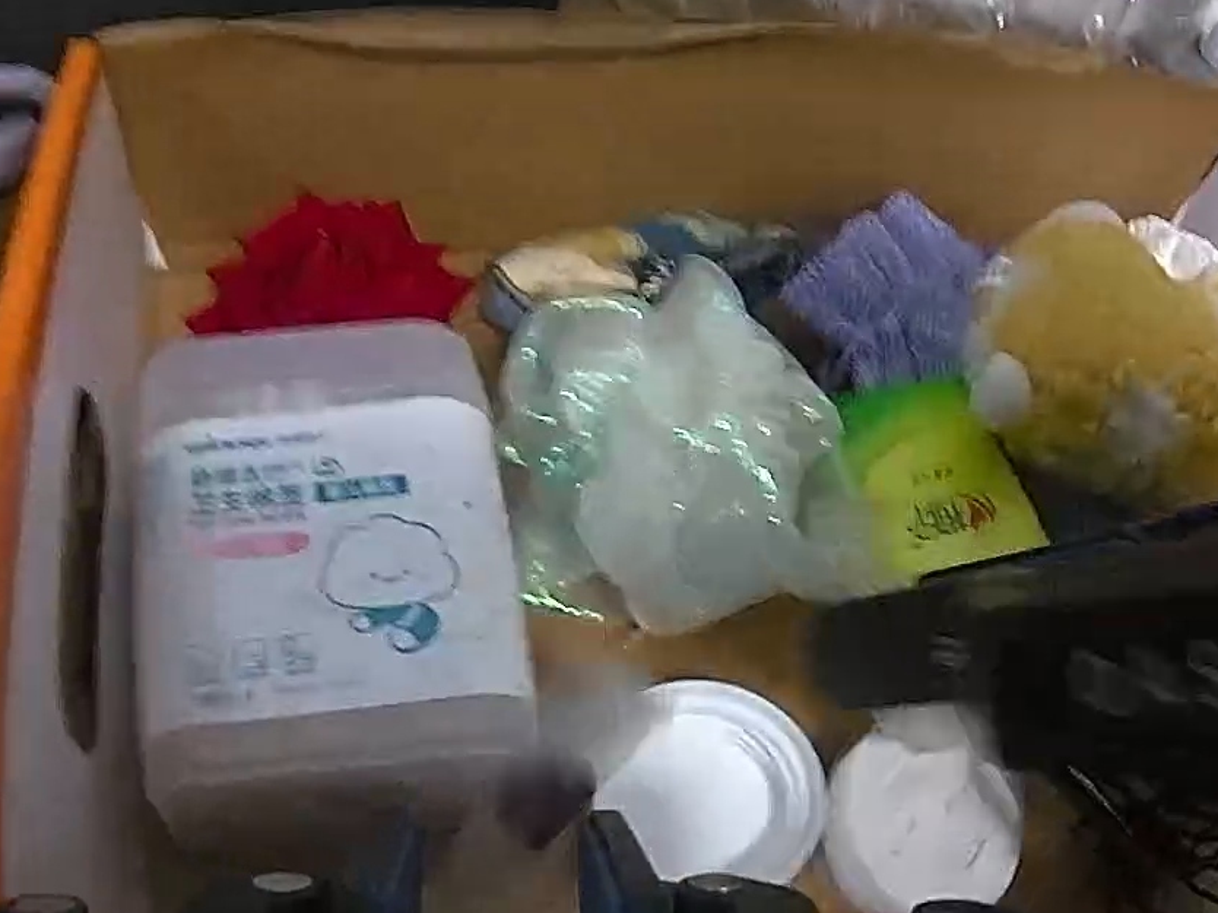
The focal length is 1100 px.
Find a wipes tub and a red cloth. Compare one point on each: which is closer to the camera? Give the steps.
Wipes tub: at (327, 583), depth ≈ 16.8 cm
Red cloth: at (327, 266), depth ≈ 21.8 cm
Depths: 16.8 < 21.8
Closer to the camera: wipes tub
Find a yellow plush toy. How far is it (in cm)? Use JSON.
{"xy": [1154, 349], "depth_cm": 19.3}
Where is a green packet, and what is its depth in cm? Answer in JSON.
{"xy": [941, 495], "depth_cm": 21.0}
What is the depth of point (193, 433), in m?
0.18
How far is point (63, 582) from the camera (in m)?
0.16
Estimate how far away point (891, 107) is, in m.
0.25
